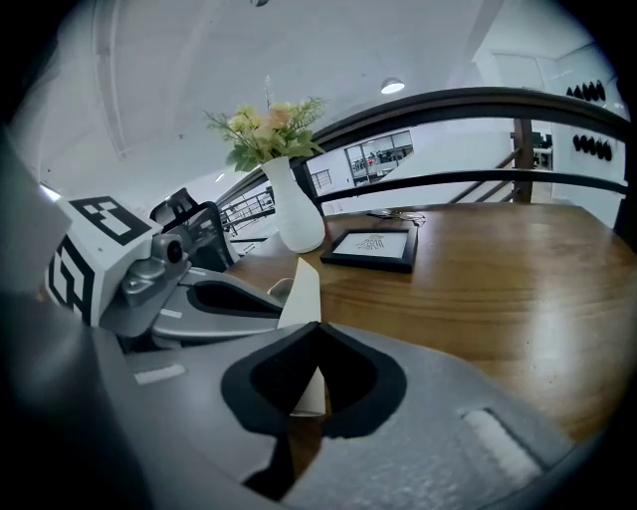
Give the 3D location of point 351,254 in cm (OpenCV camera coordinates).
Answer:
(5.2, 0.6, 24.3)

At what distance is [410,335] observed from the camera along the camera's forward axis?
11.6cm

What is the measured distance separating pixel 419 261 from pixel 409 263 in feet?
0.10

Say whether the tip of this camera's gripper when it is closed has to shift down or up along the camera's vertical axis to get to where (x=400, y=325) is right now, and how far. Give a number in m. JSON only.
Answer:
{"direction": "down", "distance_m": 0.020}

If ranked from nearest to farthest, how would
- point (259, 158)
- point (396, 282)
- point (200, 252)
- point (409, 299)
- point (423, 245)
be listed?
1. point (409, 299)
2. point (396, 282)
3. point (423, 245)
4. point (259, 158)
5. point (200, 252)

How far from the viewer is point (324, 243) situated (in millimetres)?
341

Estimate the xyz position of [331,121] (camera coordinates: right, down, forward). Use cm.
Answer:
(3.7, -41.3, 38.9)

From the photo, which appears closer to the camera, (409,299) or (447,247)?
(409,299)

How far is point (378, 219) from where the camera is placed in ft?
1.15

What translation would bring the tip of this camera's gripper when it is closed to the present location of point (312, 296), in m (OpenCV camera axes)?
(-0.002, -0.005, 0.048)

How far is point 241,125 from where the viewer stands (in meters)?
0.19

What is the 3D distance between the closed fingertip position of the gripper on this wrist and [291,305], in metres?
0.03

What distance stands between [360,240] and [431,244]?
123mm

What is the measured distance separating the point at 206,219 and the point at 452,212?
1.05 metres

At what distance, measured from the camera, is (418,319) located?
0.413 feet

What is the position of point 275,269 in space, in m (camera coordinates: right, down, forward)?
(-0.098, 0.040, 0.317)

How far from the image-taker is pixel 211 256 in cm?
76.5

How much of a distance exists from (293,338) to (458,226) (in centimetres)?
31.6

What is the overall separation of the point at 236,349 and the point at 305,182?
0.63 meters

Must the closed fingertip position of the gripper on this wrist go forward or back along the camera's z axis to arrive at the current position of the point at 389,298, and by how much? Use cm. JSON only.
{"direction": "forward", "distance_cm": 5.5}

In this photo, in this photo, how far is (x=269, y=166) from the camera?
25.8 centimetres

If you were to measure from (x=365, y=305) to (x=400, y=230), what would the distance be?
16.4 centimetres

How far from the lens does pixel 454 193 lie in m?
1.25

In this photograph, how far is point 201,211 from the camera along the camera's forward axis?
71.4 cm

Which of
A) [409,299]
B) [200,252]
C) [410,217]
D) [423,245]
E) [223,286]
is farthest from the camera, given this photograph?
[200,252]

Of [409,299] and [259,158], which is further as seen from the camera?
[259,158]
